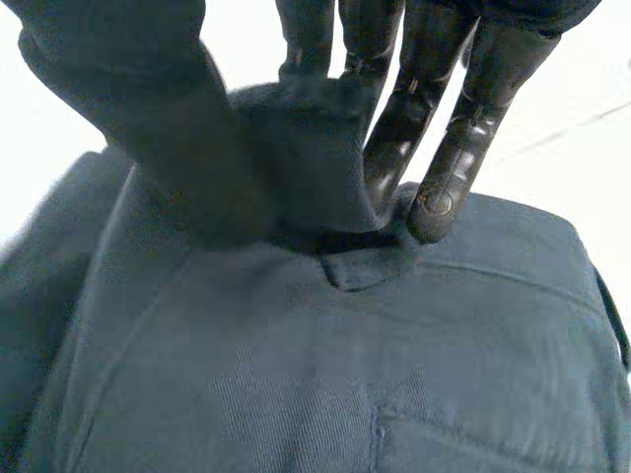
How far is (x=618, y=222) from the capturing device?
634mm

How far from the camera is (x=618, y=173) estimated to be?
2.132ft

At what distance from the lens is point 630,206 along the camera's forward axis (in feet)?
2.06

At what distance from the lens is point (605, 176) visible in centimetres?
66.0

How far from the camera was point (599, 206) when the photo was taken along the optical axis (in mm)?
659

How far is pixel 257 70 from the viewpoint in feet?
1.60
